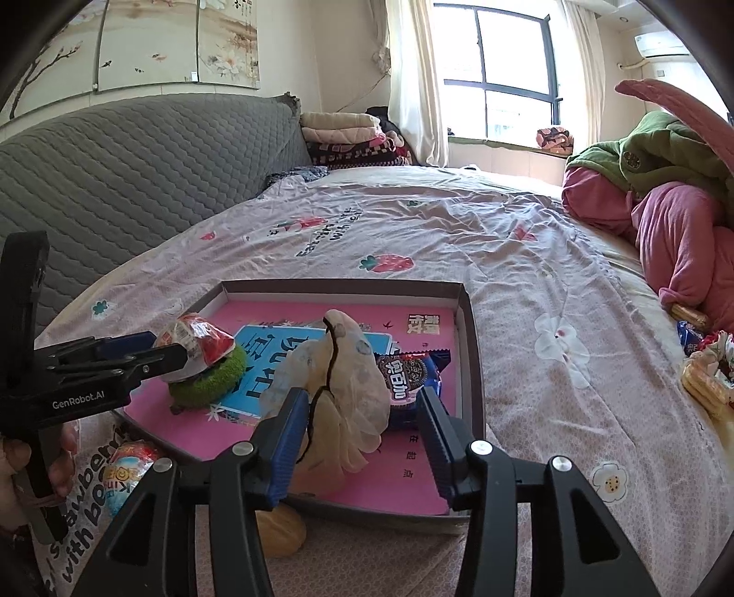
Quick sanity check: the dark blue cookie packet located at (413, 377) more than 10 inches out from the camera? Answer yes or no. No
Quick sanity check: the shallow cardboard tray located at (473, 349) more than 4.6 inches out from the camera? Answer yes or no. Yes
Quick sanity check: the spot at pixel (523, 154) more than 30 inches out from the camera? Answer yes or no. Yes
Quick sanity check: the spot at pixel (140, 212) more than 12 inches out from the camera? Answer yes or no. Yes
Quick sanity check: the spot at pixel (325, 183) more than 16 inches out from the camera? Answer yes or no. Yes
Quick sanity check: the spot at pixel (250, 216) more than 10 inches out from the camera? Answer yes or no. Yes
